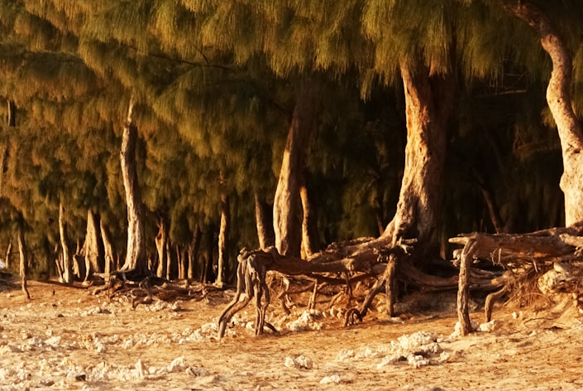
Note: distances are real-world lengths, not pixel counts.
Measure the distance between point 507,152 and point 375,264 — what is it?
22.3ft

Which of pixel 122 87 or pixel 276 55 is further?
pixel 122 87

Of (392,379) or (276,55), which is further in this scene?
(276,55)

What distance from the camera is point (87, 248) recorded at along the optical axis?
30.0 m

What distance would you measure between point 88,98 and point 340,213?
5.75 metres

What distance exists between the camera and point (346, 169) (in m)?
18.4

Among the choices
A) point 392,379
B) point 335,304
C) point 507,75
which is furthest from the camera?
point 507,75

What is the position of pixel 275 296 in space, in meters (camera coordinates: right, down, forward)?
(-0.20, 1.26, 12.60)

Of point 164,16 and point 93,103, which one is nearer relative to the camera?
point 164,16

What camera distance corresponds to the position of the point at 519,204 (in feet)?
58.1

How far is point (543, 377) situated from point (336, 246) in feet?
18.7

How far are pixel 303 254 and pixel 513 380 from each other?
1011 cm

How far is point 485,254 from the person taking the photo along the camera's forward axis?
953 centimetres

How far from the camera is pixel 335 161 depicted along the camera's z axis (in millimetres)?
17896

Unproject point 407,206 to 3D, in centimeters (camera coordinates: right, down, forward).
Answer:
(139, 13, 1192)

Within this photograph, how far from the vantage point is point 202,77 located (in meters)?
14.3

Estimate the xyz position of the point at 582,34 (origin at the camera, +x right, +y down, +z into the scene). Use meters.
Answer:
(3.19, -1.76, 10.77)

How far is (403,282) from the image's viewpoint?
11.5m

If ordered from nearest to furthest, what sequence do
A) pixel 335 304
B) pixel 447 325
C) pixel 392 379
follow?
1. pixel 392 379
2. pixel 447 325
3. pixel 335 304

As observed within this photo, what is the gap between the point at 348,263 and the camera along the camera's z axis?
37.1ft

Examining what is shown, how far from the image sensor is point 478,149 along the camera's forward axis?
17.6 metres

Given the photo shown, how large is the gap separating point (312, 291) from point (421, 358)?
14.3ft

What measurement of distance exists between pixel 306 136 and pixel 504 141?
14.4 ft
